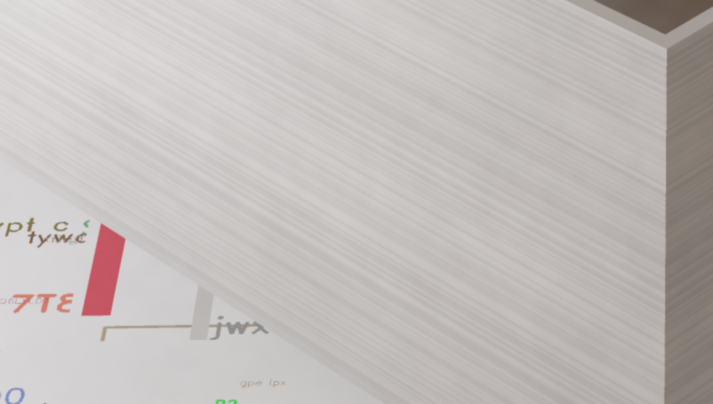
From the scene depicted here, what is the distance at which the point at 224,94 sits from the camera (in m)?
1.07

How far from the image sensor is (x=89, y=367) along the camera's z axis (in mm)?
1109

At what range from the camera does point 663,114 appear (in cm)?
87.9

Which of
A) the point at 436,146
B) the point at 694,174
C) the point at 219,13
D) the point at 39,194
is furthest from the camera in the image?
the point at 39,194

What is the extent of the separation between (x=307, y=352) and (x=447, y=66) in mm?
192

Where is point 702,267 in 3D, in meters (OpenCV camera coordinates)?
(0.113, 0.021, 0.928)

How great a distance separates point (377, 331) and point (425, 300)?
4.0 centimetres

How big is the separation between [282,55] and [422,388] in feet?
0.44

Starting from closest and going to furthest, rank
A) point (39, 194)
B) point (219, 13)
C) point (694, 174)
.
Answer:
1. point (694, 174)
2. point (219, 13)
3. point (39, 194)

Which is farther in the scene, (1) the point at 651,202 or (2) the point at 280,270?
(2) the point at 280,270

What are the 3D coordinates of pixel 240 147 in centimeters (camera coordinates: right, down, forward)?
(-4.4, -2.1, 107.7)

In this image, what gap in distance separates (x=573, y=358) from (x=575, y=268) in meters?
0.04

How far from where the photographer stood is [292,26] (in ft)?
3.33

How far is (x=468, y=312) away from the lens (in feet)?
3.31

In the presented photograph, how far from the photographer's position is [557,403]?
993 millimetres

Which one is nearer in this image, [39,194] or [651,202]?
[651,202]

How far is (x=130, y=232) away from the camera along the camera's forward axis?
1.17 metres

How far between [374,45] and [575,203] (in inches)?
3.84

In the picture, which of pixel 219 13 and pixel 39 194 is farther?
pixel 39 194

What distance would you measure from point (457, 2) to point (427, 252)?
115 mm

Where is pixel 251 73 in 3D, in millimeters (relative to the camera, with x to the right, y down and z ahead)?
(-39, -47, 1048)

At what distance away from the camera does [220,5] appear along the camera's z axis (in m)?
1.04

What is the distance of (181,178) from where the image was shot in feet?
3.68
